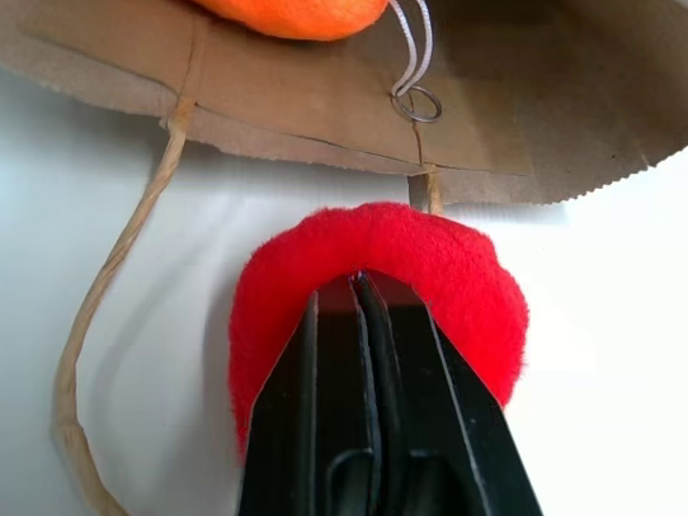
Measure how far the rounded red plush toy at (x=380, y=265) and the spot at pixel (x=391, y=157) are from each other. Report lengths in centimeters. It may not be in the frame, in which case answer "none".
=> 6.3cm
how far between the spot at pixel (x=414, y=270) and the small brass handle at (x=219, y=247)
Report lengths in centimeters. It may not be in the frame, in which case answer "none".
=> none
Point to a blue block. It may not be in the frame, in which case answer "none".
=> none
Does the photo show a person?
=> nope
